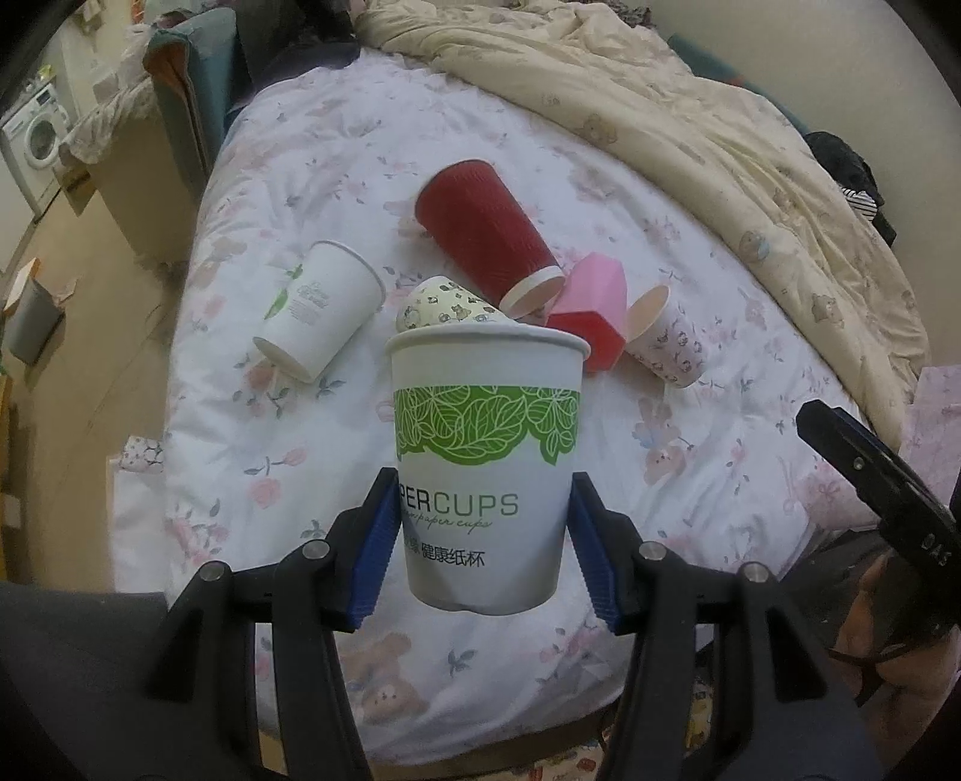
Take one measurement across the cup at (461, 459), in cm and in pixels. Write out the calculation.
True span ≈ 5.1 cm
Opposite edges: (396, 451), (571, 474)
Apparent span = √((571 - 396)² + (474 - 451)²) = 177 px
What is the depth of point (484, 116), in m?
0.454
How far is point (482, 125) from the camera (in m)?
0.441
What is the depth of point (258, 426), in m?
0.218
